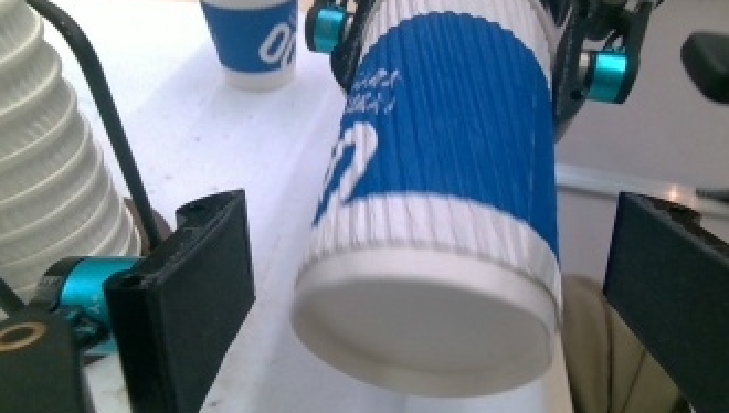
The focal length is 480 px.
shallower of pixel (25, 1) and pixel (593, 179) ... Pixel (25, 1).
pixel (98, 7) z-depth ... 49.7 cm.
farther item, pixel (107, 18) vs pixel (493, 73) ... Pixel (107, 18).
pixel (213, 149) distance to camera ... 33.2 cm.
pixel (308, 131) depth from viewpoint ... 35.0 cm.
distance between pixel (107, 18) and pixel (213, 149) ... 25.5 cm.
